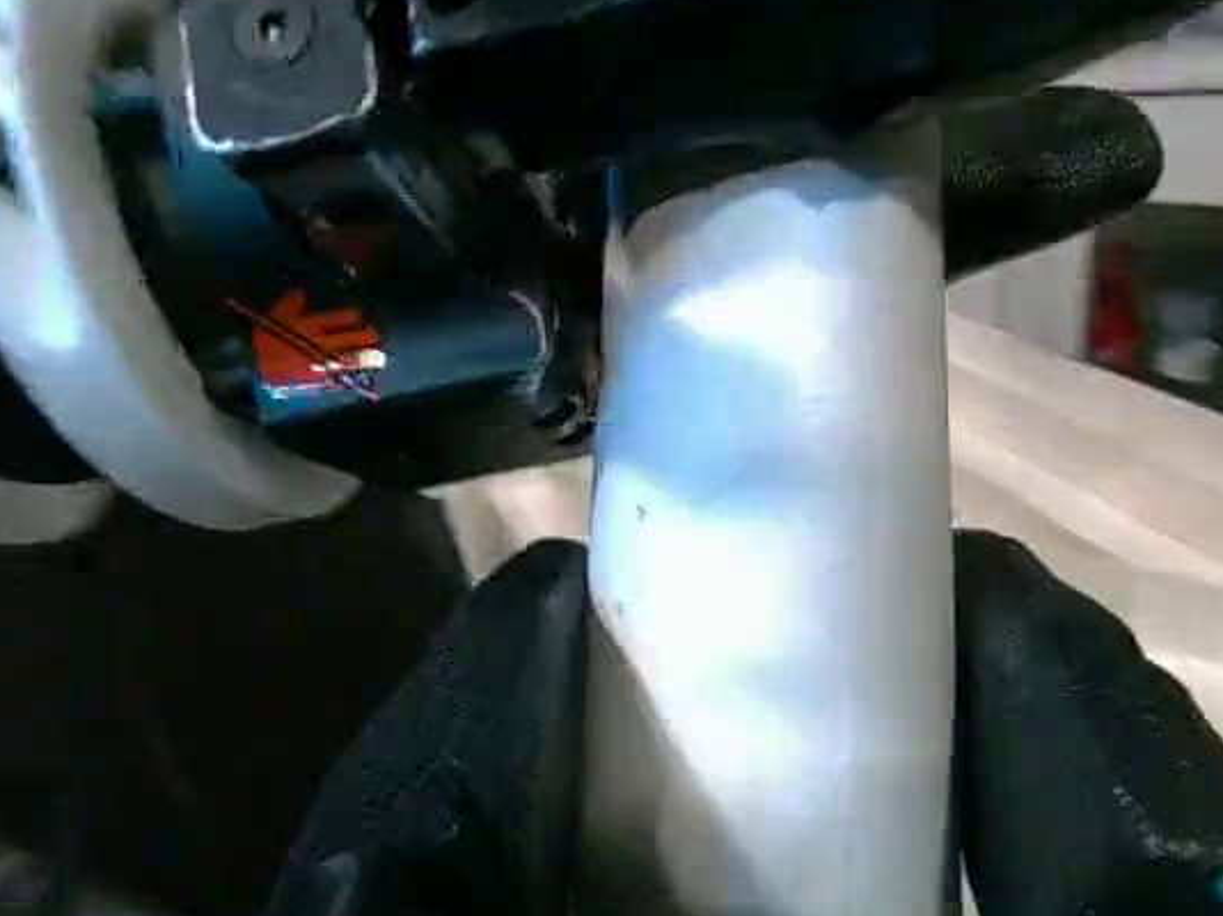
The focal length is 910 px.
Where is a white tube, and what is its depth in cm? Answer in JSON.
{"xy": [766, 905], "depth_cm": 7.6}
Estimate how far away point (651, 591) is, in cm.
8.6
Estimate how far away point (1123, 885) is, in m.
0.064
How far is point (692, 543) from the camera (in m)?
0.085
